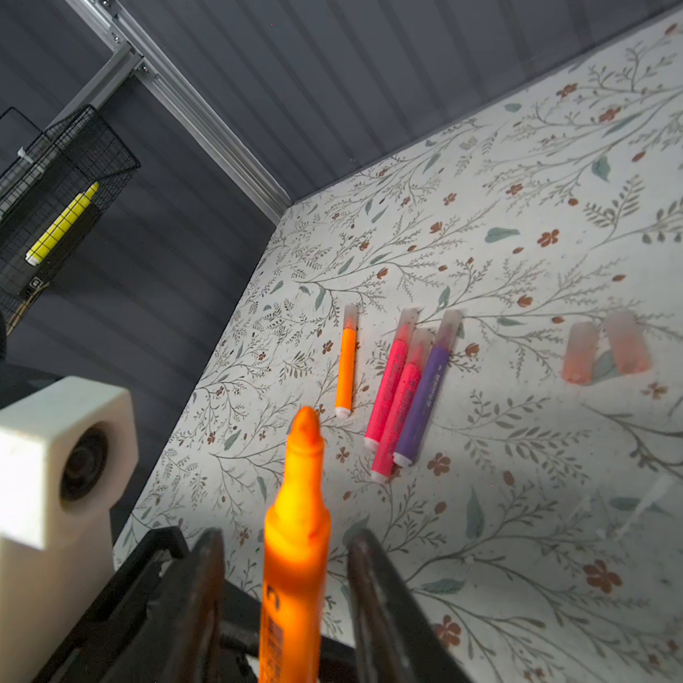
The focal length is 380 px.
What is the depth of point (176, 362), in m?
0.69
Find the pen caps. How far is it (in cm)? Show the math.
Position in the image: (628, 342)
Edges: (617, 310), (636, 373)
Apparent size = sqrt((636 - 617)^2 + (373 - 310)^2) = 66 px
Physical size: about 4.2 cm
Depth = focal length * physical size / apparent size = 380 * 4.2 / 66 = 24.2 cm
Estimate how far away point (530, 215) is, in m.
0.35
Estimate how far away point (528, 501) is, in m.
0.23
